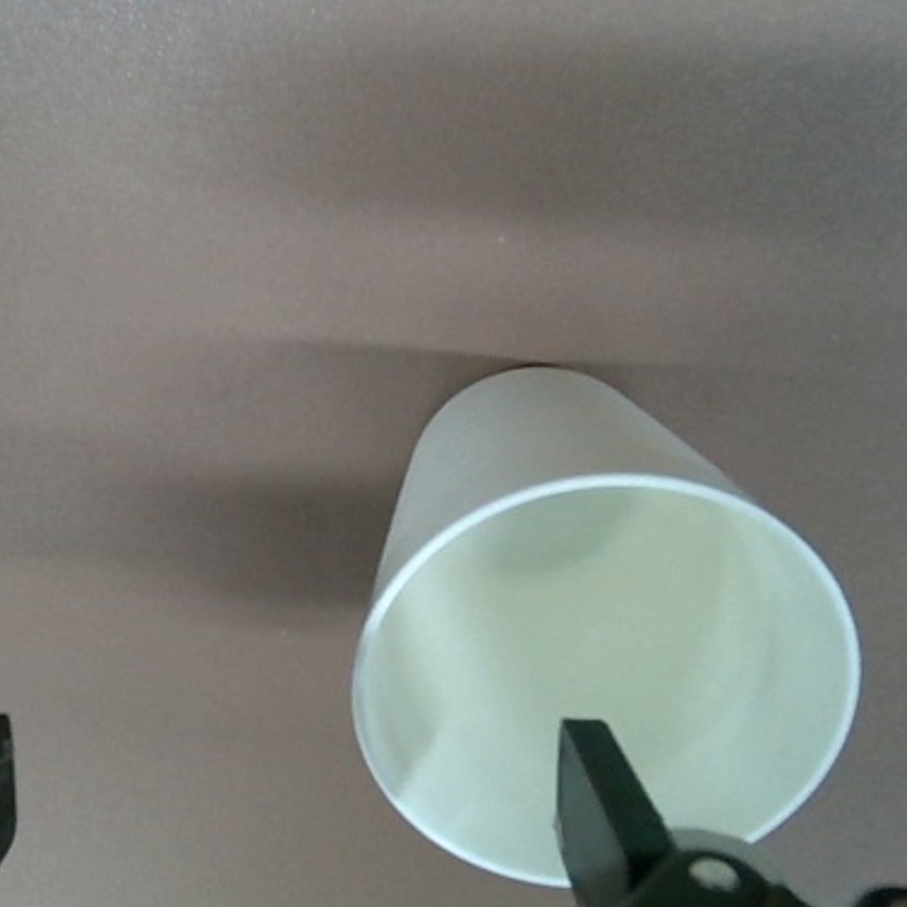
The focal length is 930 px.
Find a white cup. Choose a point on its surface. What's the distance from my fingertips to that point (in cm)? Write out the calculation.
Where the fingertips would meet: pixel (285, 769), depth ≈ 16.4 cm
White cup: pixel (697, 634), depth ≈ 18.3 cm
Forward = object depth − fingertip depth = 18.3 − 16.4 = 1.9 cm
Right of the fingertips ≈ 8.0 cm
Down from the fingertips ≈ -1.9 cm
Total distance = √(forward² + right² + down²) = √(1.9² + 8.0² + (-1.9)²) = 8.4 cm
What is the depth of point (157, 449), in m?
0.221
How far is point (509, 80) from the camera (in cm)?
18.8
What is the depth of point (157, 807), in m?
0.260
